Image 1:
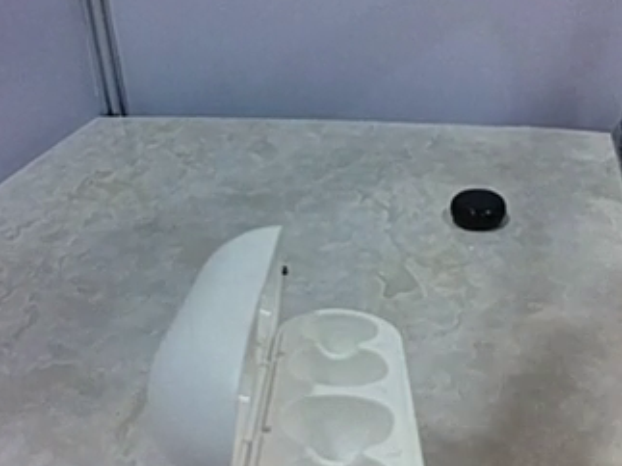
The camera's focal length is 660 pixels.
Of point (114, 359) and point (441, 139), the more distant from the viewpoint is point (441, 139).
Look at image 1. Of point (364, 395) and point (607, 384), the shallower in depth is point (364, 395).
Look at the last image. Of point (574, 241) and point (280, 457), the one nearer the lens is point (280, 457).
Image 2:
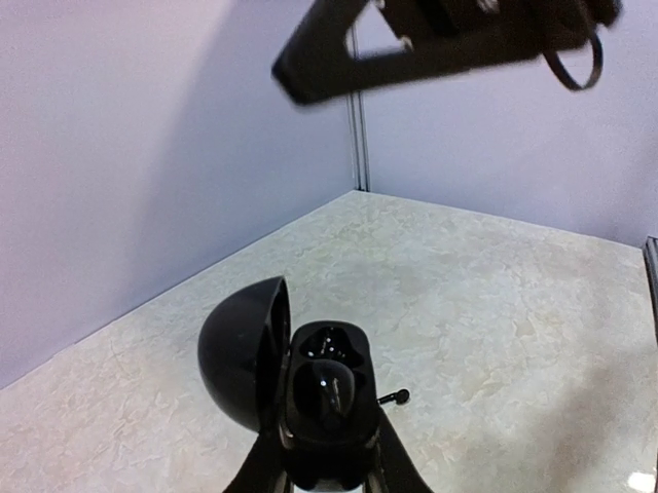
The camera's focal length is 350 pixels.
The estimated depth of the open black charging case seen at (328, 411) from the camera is 6.1 cm.
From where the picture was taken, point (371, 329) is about 42.6 cm away.
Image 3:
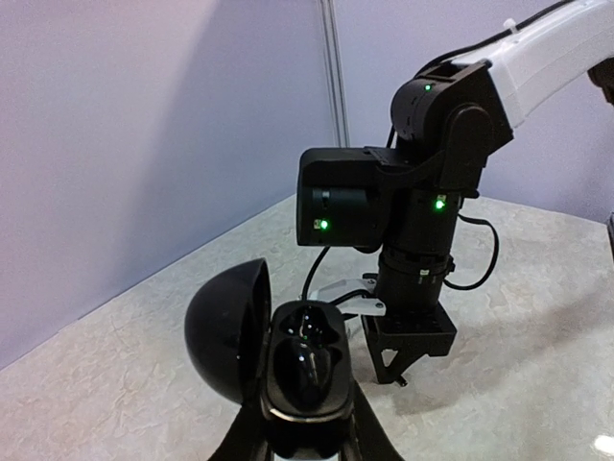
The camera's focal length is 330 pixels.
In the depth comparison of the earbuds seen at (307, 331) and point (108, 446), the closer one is the earbuds seen at (307, 331).
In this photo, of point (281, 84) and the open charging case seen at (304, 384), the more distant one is point (281, 84).
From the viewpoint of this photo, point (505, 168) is 64.2 cm away.
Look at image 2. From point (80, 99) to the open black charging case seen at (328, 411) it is 54.2 cm.
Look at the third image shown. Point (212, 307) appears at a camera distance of 7.0 cm.
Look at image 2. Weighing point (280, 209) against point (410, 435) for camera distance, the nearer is point (410, 435).
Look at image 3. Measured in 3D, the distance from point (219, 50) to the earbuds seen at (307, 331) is 63.6 cm.
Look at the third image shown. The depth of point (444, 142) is 18.3 cm.
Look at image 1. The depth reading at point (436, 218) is 57.6 cm.
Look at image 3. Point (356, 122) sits 86.9 cm from the camera.
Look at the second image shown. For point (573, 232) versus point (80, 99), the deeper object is point (573, 232).
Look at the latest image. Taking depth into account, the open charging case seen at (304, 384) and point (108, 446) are 34.7 cm apart.
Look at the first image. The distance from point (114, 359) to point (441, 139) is 44.5 cm.
